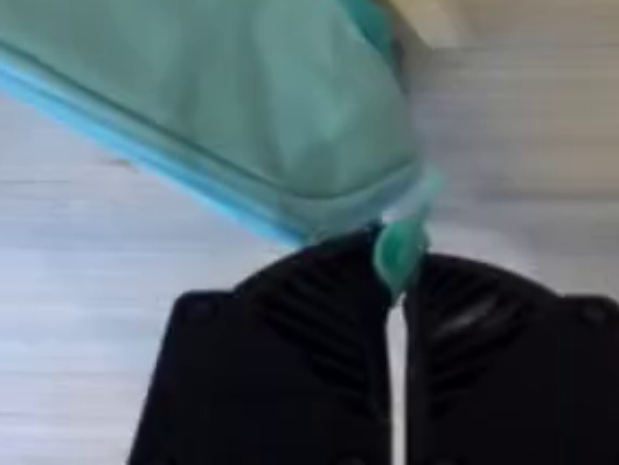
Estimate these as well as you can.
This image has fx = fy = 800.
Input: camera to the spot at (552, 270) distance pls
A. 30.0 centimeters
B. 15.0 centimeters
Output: A. 30.0 centimeters
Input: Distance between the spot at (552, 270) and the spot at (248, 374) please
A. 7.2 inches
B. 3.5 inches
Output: A. 7.2 inches
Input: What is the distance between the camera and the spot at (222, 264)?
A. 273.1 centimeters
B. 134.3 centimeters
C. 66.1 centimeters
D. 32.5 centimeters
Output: D. 32.5 centimeters
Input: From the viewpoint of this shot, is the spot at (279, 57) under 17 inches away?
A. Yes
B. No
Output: A. Yes
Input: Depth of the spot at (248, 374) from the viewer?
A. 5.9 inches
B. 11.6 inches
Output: A. 5.9 inches
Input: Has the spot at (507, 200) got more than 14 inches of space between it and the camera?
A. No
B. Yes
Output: A. No
